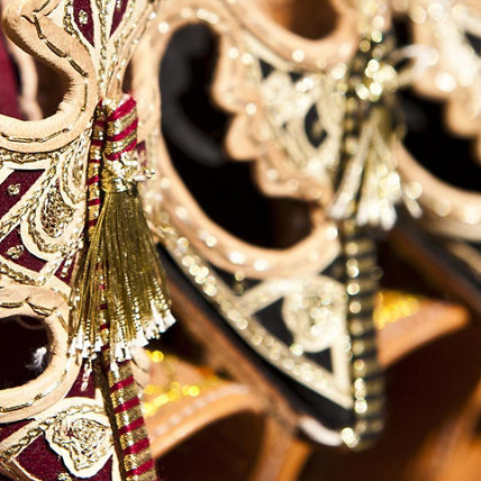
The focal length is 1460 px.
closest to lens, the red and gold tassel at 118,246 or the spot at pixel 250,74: The red and gold tassel at 118,246.
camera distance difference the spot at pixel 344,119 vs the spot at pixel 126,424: 5.4 centimeters.
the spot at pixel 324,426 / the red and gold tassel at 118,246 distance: 7.7 centimeters.
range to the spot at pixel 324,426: 28.6 centimeters.
